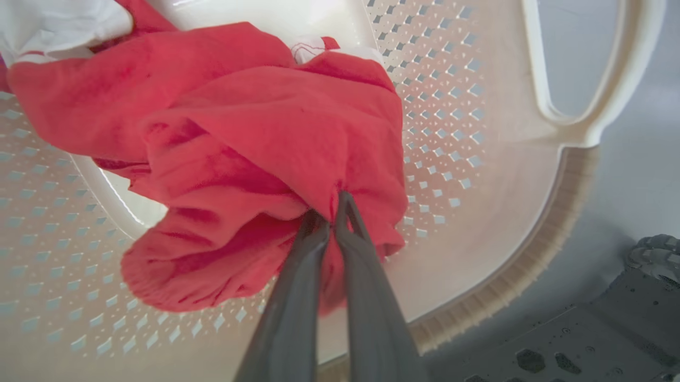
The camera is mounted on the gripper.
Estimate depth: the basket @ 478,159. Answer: About 6.4in from the camera.
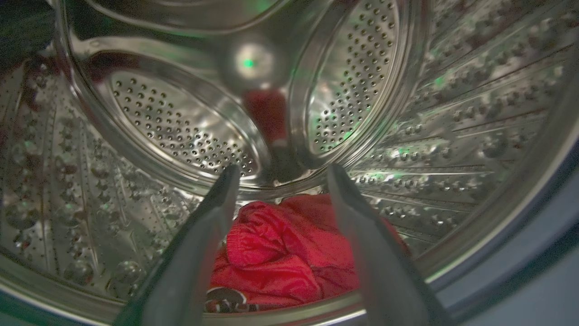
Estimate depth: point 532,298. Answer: About 4.6in from the camera.
